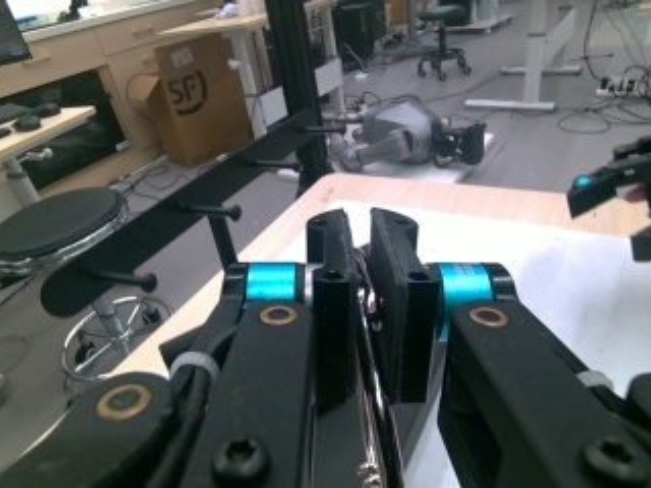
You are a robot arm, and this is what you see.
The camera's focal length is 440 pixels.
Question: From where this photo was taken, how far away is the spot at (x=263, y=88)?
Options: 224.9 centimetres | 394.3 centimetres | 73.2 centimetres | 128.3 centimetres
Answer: 224.9 centimetres

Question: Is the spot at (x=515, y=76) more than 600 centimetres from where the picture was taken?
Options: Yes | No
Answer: No

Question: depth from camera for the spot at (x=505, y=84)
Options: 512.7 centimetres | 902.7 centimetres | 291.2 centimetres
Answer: 291.2 centimetres

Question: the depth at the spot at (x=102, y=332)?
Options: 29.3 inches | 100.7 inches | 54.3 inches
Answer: 54.3 inches

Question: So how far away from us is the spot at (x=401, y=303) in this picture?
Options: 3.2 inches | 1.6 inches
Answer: 3.2 inches

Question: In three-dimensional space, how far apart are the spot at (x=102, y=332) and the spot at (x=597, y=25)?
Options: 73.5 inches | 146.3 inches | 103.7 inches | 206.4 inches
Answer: 146.3 inches

